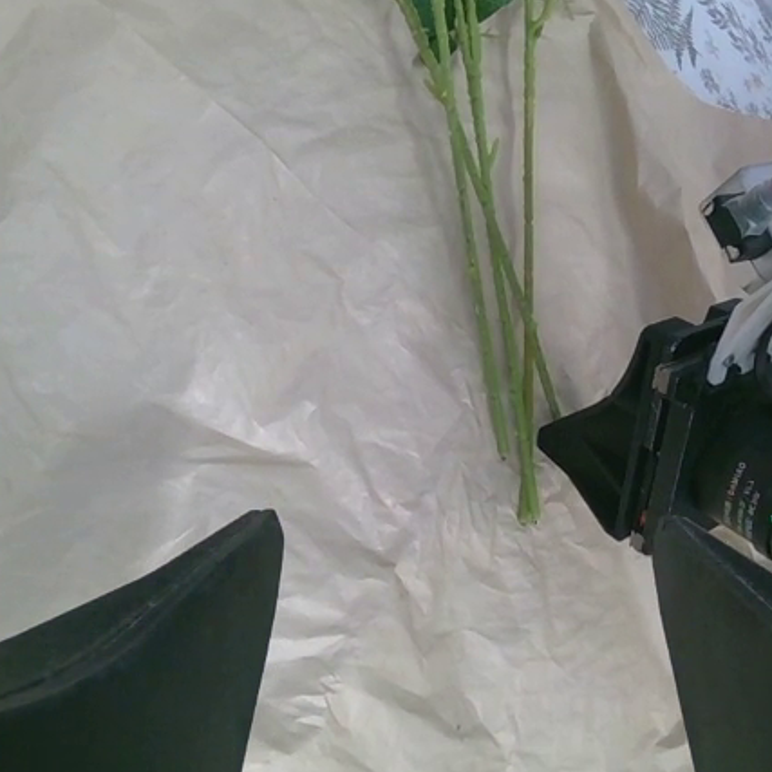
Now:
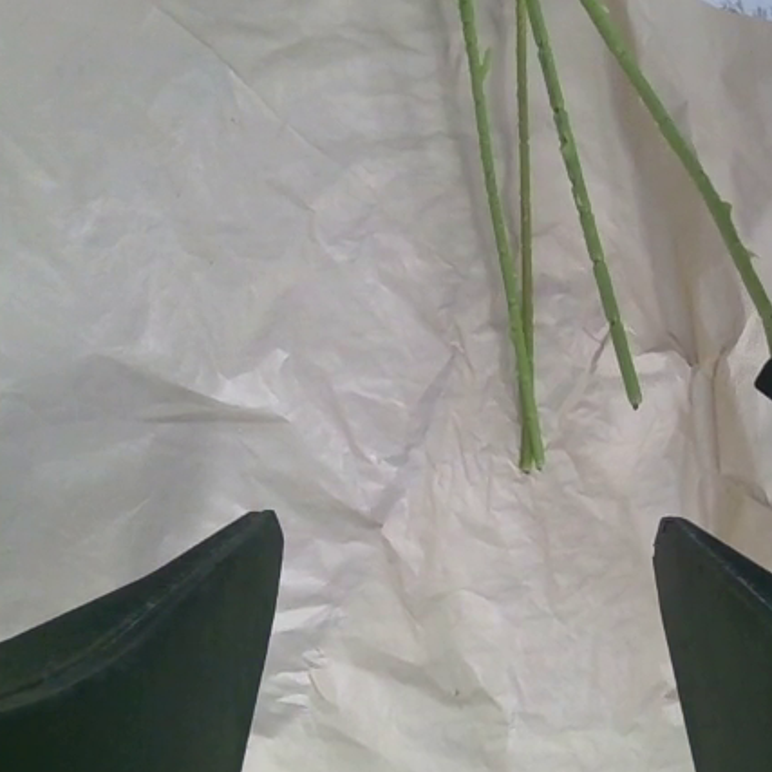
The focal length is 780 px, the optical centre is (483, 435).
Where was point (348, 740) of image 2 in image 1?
[357, 763]
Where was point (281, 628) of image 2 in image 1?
[301, 653]
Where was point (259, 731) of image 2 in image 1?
[275, 745]
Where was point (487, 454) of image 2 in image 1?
[491, 504]
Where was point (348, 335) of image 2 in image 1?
[369, 390]
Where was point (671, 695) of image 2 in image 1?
[663, 739]
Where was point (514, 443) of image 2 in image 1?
[515, 495]
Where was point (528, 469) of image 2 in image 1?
[529, 519]
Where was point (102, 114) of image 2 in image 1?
[164, 193]
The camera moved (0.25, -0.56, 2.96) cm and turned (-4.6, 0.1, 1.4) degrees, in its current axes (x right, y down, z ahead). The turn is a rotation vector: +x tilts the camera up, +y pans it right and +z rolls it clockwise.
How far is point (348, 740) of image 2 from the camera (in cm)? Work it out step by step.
Match in image 1: (357, 763)
Lens distortion: small
With the camera's turn undone = (357, 763) rotated by (4.6, -0.1, -1.4) degrees = (366, 695)
Disparity in y = 695 - 740 = -45 px
Pixels from centre = 695 - 435 = 260 px
Depth = (focal length * move down - pixels from centre * move ahead) / disparity = (780 * (-0.56) - 260 * 2.96) / (-45) = (-436.8 - 769.6) / (-45) = -1206.4 / (-45) = 26.8 cm
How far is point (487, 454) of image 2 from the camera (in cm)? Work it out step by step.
Match in image 1: (491, 504)
Lens distortion: small
With the camera's turn undone = (491, 504) rotated by (4.6, -0.1, -1.4) degrees = (491, 441)
Disparity in y = 441 - 454 = -13 px
Pixels from centre = 441 - 435 = 6 px
Depth = (focal length * move down - pixels from centre * move ahead) / disparity = (780 * (-0.56) - 6 * 2.96) / (-13) = (-436.8 - 17.76) / (-13) = -454.56 / (-13) = 35.0 cm
